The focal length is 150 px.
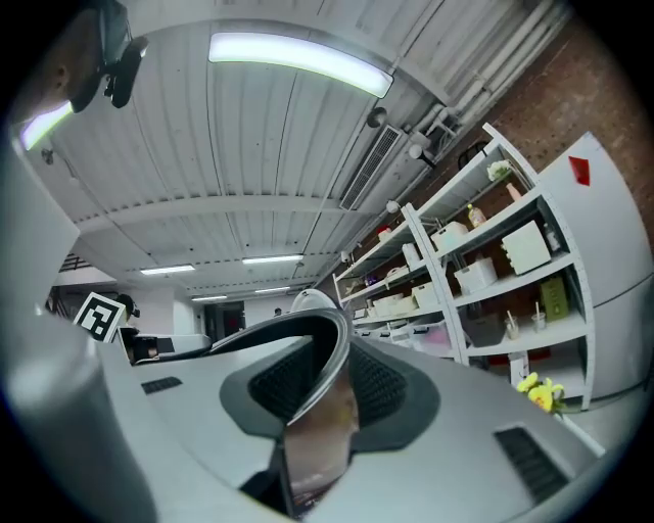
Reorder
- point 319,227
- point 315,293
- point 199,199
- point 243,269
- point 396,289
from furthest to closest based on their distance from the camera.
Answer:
point 243,269 → point 319,227 → point 396,289 → point 199,199 → point 315,293

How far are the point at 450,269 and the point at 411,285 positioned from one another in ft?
2.035

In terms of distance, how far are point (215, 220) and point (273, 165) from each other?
1254 mm

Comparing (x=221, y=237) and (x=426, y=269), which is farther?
(x=221, y=237)

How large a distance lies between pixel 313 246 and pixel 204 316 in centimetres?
477.1

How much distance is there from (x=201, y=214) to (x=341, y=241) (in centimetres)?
282.9

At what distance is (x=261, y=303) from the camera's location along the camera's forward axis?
5.031 meters

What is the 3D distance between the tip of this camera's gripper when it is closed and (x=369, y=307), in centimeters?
232.9

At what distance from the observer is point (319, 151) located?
1.477 metres

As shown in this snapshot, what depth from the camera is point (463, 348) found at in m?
0.881

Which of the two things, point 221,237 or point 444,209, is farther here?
point 221,237

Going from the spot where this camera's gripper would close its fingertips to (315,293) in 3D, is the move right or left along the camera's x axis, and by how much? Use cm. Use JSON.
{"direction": "left", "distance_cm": 3.2}

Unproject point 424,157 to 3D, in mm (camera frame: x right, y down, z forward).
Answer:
(887, -1008, 1189)

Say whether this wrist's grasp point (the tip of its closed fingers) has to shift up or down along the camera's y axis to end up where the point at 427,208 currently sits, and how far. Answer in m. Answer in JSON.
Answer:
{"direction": "up", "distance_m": 0.510}

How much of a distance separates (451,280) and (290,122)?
7.581 ft

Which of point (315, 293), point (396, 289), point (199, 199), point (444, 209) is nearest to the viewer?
point (315, 293)

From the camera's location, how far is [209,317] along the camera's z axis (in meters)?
4.459

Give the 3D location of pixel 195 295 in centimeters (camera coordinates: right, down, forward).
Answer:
(-439.2, 108.1, 392.7)

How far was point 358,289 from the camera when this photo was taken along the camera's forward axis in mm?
2517

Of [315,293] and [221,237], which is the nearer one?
[315,293]

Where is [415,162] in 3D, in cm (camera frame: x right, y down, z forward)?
(95.7, -114.9, 147.7)

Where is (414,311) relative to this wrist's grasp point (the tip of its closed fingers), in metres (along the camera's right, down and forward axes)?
(0.794, 0.419, 1.242)

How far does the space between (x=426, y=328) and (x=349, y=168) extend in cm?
197.2

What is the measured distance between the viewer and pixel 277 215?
2.266 metres

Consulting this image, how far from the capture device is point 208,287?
4.161m

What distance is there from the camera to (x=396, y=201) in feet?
6.589

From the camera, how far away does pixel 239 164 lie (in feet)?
4.428
